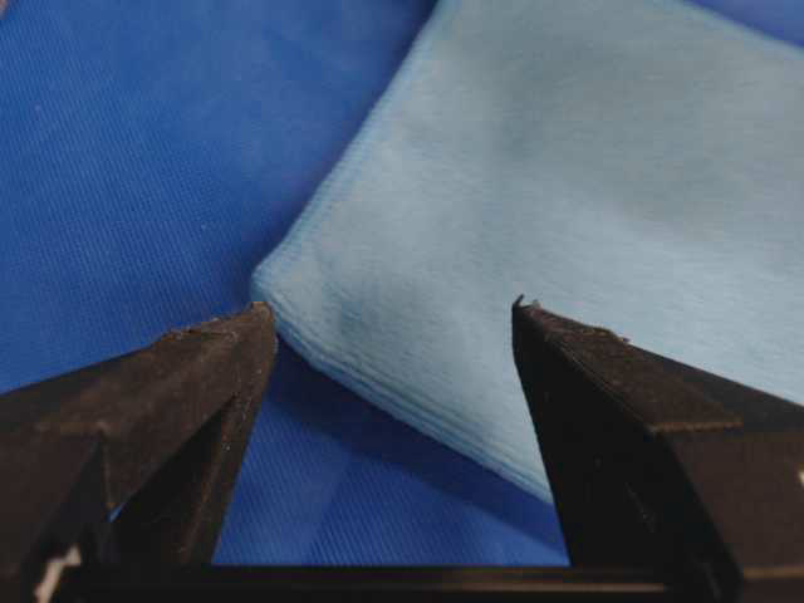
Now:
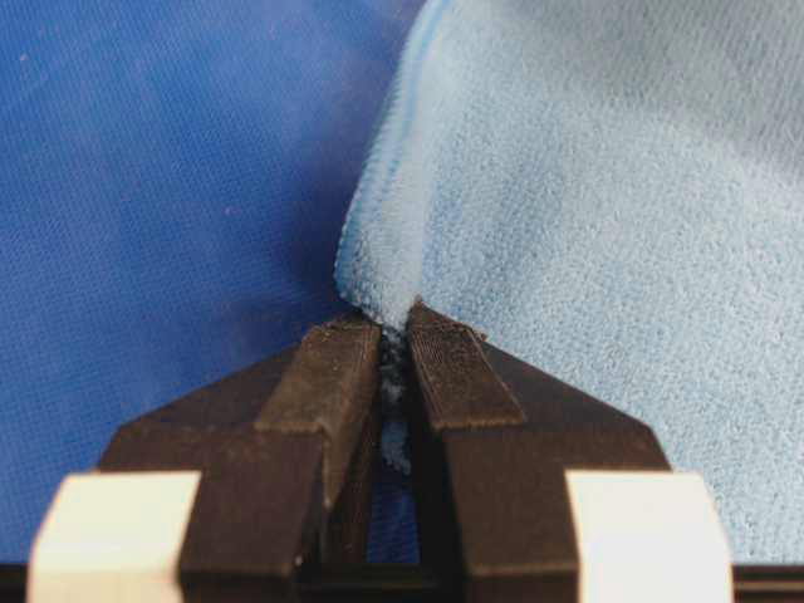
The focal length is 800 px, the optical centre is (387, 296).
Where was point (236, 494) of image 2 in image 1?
on the gripper
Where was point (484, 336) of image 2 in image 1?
moved
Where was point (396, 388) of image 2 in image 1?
moved
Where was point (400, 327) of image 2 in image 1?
moved
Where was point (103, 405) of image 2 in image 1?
hidden
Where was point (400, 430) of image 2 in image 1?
moved
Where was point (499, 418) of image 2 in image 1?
on the gripper
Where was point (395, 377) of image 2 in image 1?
moved
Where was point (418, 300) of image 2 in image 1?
moved
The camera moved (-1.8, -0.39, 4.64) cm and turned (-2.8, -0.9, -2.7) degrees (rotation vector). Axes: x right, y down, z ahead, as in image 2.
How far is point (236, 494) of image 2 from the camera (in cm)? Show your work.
Match in image 1: it moves with the camera, so can't triangulate
Depth by eye ≈ 7.3 cm
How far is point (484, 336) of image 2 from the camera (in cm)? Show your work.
Match in image 1: it moved, so can't triangulate
Depth by eye ≈ 14.9 cm
